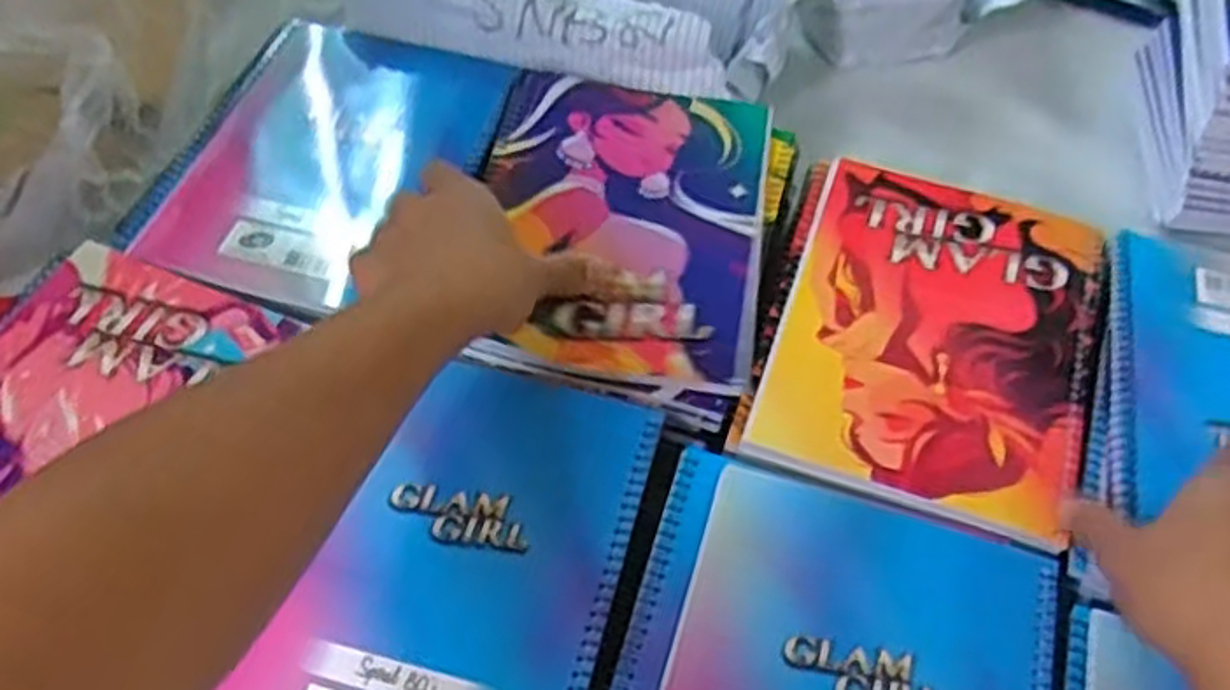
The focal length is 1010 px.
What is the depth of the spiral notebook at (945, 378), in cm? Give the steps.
Edges: (768, 314), (1089, 403)
Real size: about 16.6 cm
Size in the image = sqrt((1089 - 768)^2 + (403 - 314)^2) = 333 px
Depth = focal length * real size / size in the image = 1010 * 16.6 / 333 = 50.3 cm
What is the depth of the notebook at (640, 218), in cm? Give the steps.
Edges: (626, 88), (626, 379)
Real size: about 15.3 cm
Size in the image = 379 - 88 = 291 px
Depth = focal length * real size / size in the image = 1010 * 15.3 / 291 = 53.1 cm
